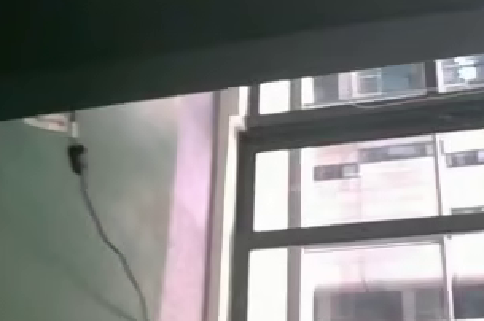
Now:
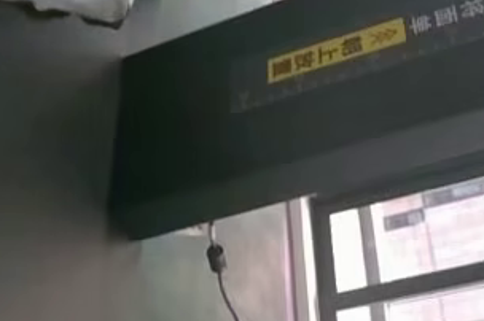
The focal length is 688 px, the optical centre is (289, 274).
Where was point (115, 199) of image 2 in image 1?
out of view
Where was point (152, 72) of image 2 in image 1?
out of view
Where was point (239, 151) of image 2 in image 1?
[95, 40]
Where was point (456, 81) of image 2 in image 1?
out of view
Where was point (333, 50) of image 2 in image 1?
out of view
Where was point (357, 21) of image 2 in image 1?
out of view
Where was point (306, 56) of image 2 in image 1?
out of view
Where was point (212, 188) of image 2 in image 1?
[61, 75]
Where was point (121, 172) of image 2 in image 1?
out of view
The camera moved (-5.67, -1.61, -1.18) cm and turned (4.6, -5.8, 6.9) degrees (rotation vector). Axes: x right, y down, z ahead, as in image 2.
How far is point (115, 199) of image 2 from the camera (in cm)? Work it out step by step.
Match in image 1: out of view, so can't triangulate
Depth by eye ≈ 47.6 cm
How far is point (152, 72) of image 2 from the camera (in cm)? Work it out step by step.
Match in image 1: out of view, so can't triangulate
Depth by eye ≈ 51.9 cm
